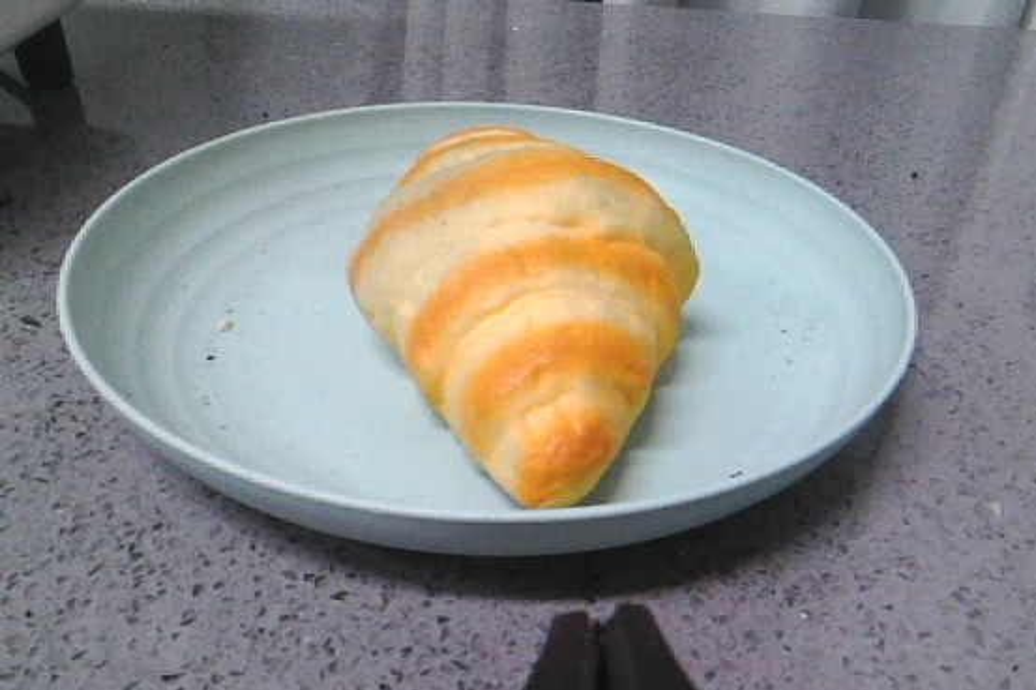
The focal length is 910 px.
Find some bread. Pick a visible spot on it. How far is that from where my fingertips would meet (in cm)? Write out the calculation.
Where the fingertips would meet: pixel (612, 679), depth ≈ 11.7 cm
Bread: pixel (525, 310), depth ≈ 19.2 cm
Forward = object depth - fingertip depth = 19.2 - 11.7 = 7.5 cm
Right of the fingertips ≈ -1.8 cm
Down from the fingertips ≈ -5.7 cm
Distance = √(forward² + right² + down²) = √(7.5² + (-1.8)² + (-5.7)²) = 9.6 cm
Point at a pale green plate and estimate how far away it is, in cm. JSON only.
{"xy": [787, 394], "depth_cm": 23.2}
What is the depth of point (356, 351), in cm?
23.4
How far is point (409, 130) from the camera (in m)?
0.303
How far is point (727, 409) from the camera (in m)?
0.226
